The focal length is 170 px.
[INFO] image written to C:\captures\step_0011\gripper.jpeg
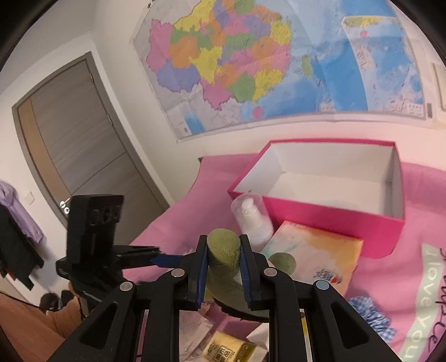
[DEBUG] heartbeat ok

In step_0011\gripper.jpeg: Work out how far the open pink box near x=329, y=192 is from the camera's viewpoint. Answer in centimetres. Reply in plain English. The camera is separated from the open pink box near x=329, y=192 by 29.6 cm.
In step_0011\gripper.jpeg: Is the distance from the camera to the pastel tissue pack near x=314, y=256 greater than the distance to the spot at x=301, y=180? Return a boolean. false
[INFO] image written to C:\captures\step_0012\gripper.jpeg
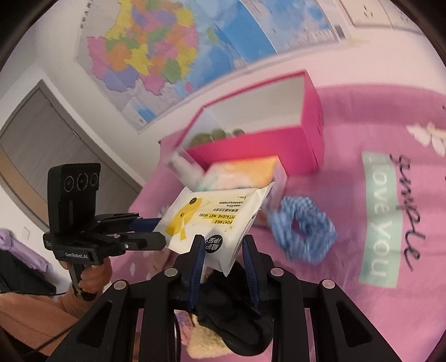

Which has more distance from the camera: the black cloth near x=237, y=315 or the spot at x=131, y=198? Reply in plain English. Ranking the spot at x=131, y=198 and the black cloth near x=237, y=315 by depth, the farther comes out as the spot at x=131, y=198.
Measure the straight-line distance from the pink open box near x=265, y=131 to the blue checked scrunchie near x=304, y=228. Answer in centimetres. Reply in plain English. A string stretched from the pink open box near x=265, y=131 to the blue checked scrunchie near x=304, y=228 would measure 12.0 cm.
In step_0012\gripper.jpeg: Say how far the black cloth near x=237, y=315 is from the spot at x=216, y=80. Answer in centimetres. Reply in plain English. The spot at x=216, y=80 lies at a distance from the black cloth near x=237, y=315 of about 46.1 cm.
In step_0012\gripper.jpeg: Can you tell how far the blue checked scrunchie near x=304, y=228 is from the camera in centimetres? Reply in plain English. Seen from the camera, the blue checked scrunchie near x=304, y=228 lies at a depth of 16.2 cm.
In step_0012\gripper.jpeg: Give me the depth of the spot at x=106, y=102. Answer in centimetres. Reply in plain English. The spot at x=106, y=102 has a depth from the camera of 64.5 cm.
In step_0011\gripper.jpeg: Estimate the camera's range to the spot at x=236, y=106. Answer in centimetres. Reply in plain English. By my estimate, the spot at x=236, y=106 is 42.4 cm from the camera.
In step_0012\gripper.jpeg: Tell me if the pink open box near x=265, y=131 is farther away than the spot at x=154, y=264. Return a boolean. false
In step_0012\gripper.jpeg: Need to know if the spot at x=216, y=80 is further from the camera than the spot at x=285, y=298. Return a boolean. true
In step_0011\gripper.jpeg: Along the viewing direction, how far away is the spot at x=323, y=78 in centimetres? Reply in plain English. The photo places the spot at x=323, y=78 at a depth of 22.7 cm.
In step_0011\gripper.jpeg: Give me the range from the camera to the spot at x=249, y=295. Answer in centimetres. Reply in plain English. The distance between the camera and the spot at x=249, y=295 comes out to 6.5 cm.
